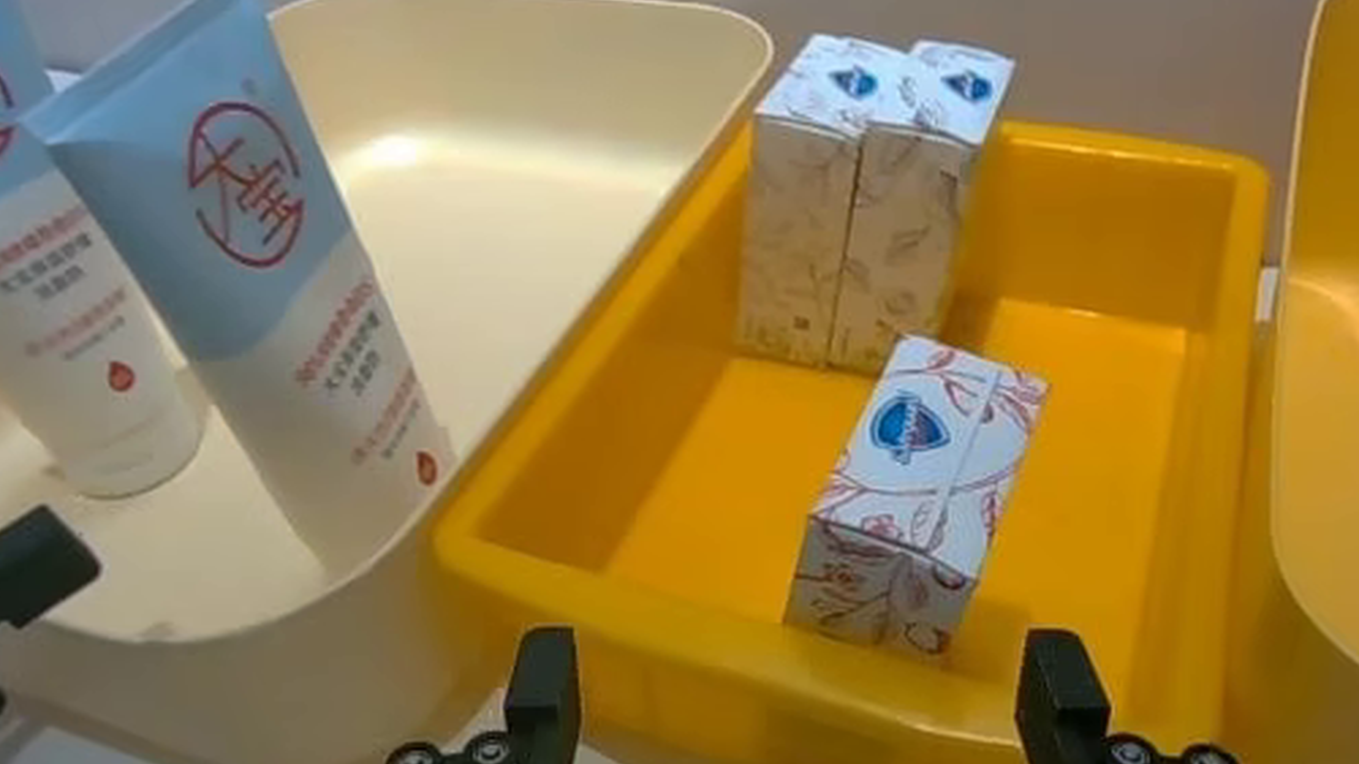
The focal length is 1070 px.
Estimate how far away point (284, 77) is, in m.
0.259
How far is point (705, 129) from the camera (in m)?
0.484
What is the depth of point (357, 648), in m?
0.254
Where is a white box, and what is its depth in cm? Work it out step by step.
Position in the image: (835, 82)
Opposite edges: (758, 350), (846, 39)
Size in the image = √((846 - 758)² + (350 - 39)²) = 323 px
True size ≈ 11.1 cm
Depth = focal length × true size / size in the image = 1070 × 11.1 / 323 = 36.8 cm
